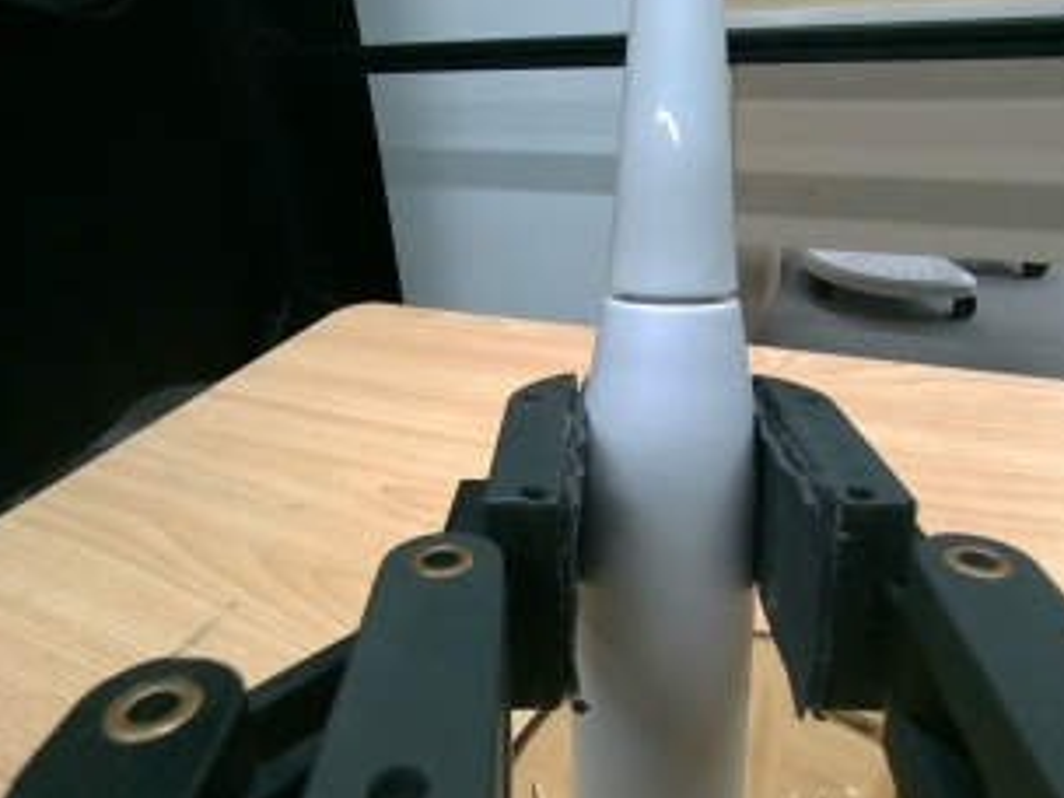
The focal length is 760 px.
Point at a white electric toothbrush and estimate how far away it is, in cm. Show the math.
Position in the image: (666, 533)
Opposite edges: (586, 390), (750, 395)
Size in the image = √((750 - 586)² + (395 - 390)²) = 164 px
Physical size ≈ 2.1 cm
Depth = focal length × physical size / size in the image = 760 × 2.1 / 164 = 9.7 cm
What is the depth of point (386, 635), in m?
0.060
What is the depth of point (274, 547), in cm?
30.8
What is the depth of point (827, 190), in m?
1.304
